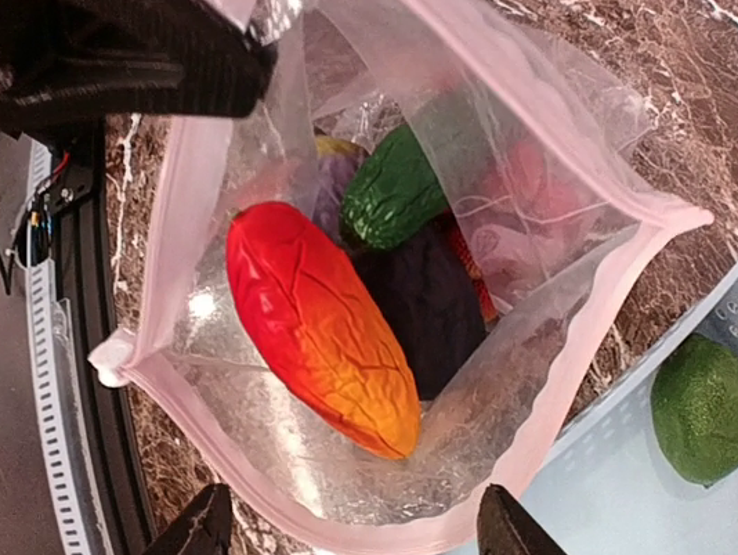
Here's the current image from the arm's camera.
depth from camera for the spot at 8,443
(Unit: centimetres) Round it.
about 37 cm
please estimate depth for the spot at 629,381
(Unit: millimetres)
about 188 mm
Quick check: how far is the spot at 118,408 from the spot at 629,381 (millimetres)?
about 367 mm
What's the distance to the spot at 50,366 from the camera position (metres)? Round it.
about 0.37 m
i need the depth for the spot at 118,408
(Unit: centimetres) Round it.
about 35 cm
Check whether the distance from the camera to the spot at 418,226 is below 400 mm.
yes
